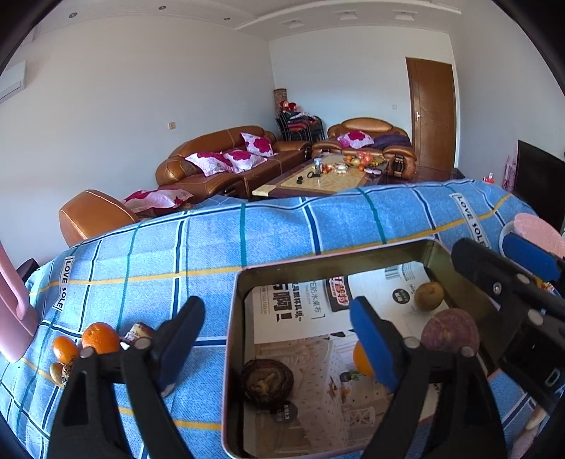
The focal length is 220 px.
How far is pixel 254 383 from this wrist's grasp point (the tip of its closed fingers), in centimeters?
5.8

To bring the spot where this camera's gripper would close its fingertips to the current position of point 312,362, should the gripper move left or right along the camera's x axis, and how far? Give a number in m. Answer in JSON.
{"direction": "right", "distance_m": 0.028}

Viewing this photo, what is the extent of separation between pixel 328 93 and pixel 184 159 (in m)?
2.918

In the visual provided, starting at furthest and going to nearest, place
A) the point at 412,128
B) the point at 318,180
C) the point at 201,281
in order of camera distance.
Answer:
the point at 412,128 > the point at 318,180 > the point at 201,281

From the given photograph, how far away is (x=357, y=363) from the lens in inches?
4.95

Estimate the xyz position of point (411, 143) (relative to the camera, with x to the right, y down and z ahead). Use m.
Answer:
(2.416, -1.757, 3.012)

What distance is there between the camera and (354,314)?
103 millimetres

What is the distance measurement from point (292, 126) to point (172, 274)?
371.2 centimetres

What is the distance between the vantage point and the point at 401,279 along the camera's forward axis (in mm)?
194

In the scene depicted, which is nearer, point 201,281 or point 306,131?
point 201,281

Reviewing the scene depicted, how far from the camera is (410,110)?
8.855 feet

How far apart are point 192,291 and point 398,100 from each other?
4.170m

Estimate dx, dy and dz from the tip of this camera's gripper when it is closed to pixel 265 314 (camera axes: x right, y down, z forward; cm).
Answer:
(-1.0, 3.1, 5.6)

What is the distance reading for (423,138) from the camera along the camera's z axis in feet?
9.353

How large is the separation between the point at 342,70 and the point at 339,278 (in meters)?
4.238

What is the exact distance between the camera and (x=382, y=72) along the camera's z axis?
8.351 ft

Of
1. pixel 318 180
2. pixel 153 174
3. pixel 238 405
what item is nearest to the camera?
pixel 238 405

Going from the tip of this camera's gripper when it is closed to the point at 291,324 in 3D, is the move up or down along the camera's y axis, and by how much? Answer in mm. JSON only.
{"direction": "down", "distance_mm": 37}

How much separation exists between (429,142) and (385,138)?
3.711 feet

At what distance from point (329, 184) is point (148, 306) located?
1.359 metres

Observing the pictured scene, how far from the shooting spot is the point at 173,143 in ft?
7.200

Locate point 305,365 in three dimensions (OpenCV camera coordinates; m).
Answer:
(0.022, 0.095, 0.144)

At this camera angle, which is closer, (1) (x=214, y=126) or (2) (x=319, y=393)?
(2) (x=319, y=393)

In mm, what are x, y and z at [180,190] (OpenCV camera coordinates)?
(-700, -371, 1445)

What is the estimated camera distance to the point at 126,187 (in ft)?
5.980

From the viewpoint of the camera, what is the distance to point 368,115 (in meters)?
3.107
